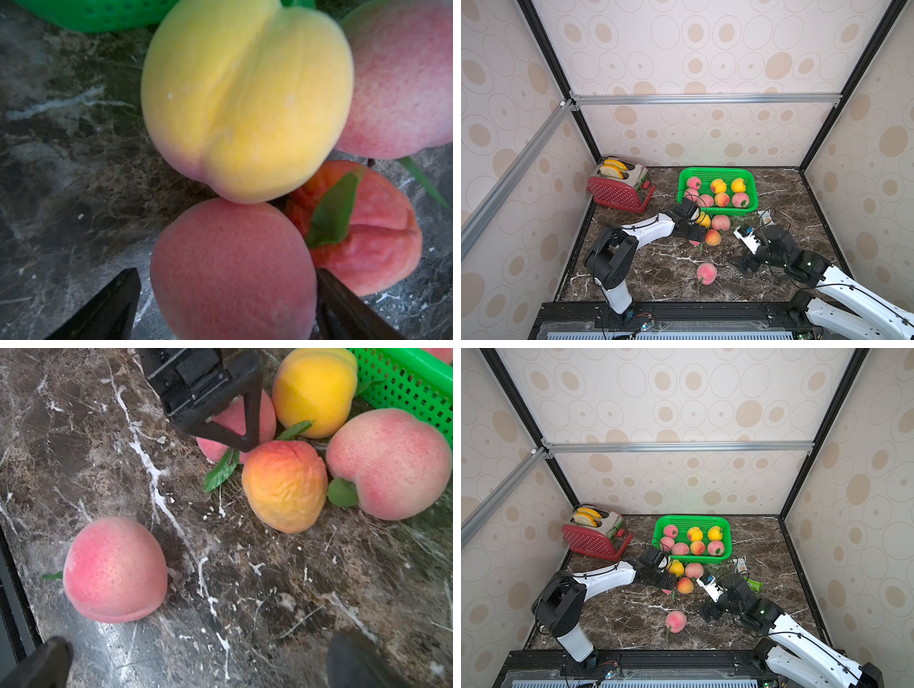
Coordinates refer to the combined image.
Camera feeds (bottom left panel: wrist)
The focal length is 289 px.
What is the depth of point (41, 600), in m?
0.272
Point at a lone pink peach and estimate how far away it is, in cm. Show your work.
Pixel: (116, 569)
Edges: (63, 569), (167, 569)
Size in pixels = 167 − 63 = 104 px
Actual size ≈ 7.5 cm
Depth = focal length × actual size / size in pixels = 289 × 7.5 / 104 = 20.8 cm
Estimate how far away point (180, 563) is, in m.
0.267
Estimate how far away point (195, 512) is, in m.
0.285
